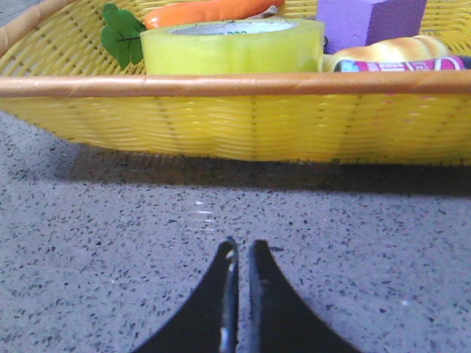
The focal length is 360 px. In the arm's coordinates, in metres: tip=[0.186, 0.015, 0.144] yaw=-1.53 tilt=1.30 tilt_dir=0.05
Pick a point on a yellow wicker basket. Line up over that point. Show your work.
Yellow wicker basket: at (236, 126)
Where the gripper would land: (246, 331)
Error right in the image ~ 0.000 m
Error up in the image ~ 0.079 m
Image right, in the arm's axes = (cos(yaw), sin(yaw)) = (cos(-1.53), sin(-1.53)) = (0.041, -0.999)
Image up, in the arm's axes = (-sin(yaw), cos(yaw)) = (0.999, 0.041)
Move = error right * image right + error up * image up = 0.000 * (0.041, -0.999) + 0.079 * (0.999, 0.041) = (0.079, 0.003) m
New position = tip + move = (0.186, 0.015) + (0.079, 0.003) = (0.265, 0.018) m
Length of the move = sqrt(0.079**2 + 0.003**2) = 0.079 m
Lined up to begin with (within 0.02 m)? 0.079 >= 0.02, so no
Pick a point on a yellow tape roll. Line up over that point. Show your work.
Yellow tape roll: at (231, 45)
Where the gripper would land: (246, 331)
Error right in the image ~ 0.000 m
Error up in the image ~ 0.109 m
Image right, in the arm's axes = (cos(yaw), sin(yaw)) = (cos(-1.53), sin(-1.53)) = (0.041, -0.999)
Image up, in the arm's axes = (-sin(yaw), cos(yaw)) = (0.999, 0.041)
Move = error right * image right + error up * image up = 0.000 * (0.041, -0.999) + 0.109 * (0.999, 0.041) = (0.109, 0.004) m
New position = tip + move = (0.186, 0.015) + (0.109, 0.004) = (0.295, 0.019) m
Length of the move = sqrt(0.109**2 + 0.004**2) = 0.109 m
Lined up to begin with (within 0.02 m)? 0.109 >= 0.02, so no
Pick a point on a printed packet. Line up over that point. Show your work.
Printed packet: at (404, 65)
Where the gripper would land: (246, 331)
Error right in the image ~ 0.092 m
Error up in the image ~ 0.110 m
Image right, in the arm's axes = (cos(yaw), sin(yaw)) = (cos(-1.53), sin(-1.53)) = (0.041, -0.999)
Image up, in the arm's axes = (-sin(yaw), cos(yaw)) = (0.999, 0.041)
Move = error right * image right + error up * image up = 0.092 * (0.041, -0.999) + 0.110 * (0.999, 0.041) = (0.114, -0.087) m
New position = tip + move = (0.186, 0.015) + (0.114, -0.087) = (0.300, -0.072) m
Length of the move = sqrt(0.114**2 + (-0.087)**2) = 0.143 m
Lined up to begin with (within 0.02 m)? 0.143 >= 0.02, so no
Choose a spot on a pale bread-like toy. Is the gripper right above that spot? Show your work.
Pale bread-like toy: at (389, 49)
Where the gripper would land: (246, 331)
Error right in the image ~ 0.103 m
Error up in the image ~ 0.158 m
Image right, in the arm's axes = (cos(yaw), sin(yaw)) = (cos(-1.53), sin(-1.53)) = (0.041, -0.999)
Image up, in the arm's axes = (-sin(yaw), cos(yaw)) = (0.999, 0.041)
Move = error right * image right + error up * image up = 0.103 * (0.041, -0.999) + 0.158 * (0.999, 0.041) = (0.162, -0.096) m
New position = tip + move = (0.186, 0.015) + (0.162, -0.096) = (0.348, -0.081) m
Length of the move = sqrt(0.162**2 + (-0.096)**2) = 0.188 m
Lined up (within 0.02 m)? 0.188 >= 0.02, so no
